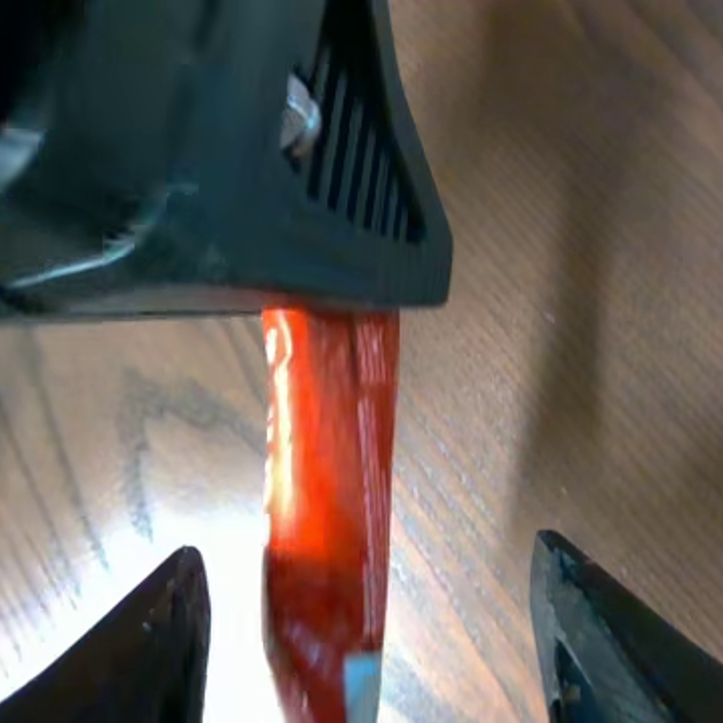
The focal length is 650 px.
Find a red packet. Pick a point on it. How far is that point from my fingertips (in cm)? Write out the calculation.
Where the fingertips would meet: pixel (352, 598), depth ≈ 9.5 cm
Red packet: pixel (330, 452), depth ≈ 9.5 cm
Forward = object depth - fingertip depth = 9.5 - 9.5 = 0.0 cm
Right of the fingertips ≈ -0.3 cm
Down from the fingertips ≈ -2.1 cm
Total distance = sqrt(forward^2 + right^2 + down^2) = sqrt(0.0^2 + (-0.3)^2 + (-2.1)^2) = 2.1 cm
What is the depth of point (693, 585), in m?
0.203
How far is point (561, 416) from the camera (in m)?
0.219
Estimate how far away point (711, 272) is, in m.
0.220
